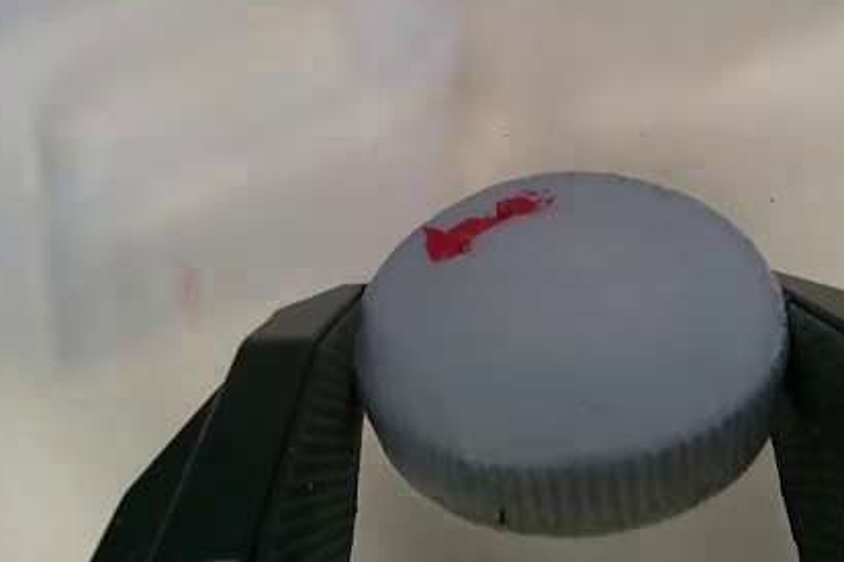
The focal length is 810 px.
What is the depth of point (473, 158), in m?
0.197
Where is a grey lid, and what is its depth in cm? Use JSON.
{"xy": [571, 372], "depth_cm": 7.8}
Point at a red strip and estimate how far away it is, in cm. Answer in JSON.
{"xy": [448, 244], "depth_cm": 9.6}
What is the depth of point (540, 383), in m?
0.078
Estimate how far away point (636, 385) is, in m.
0.077
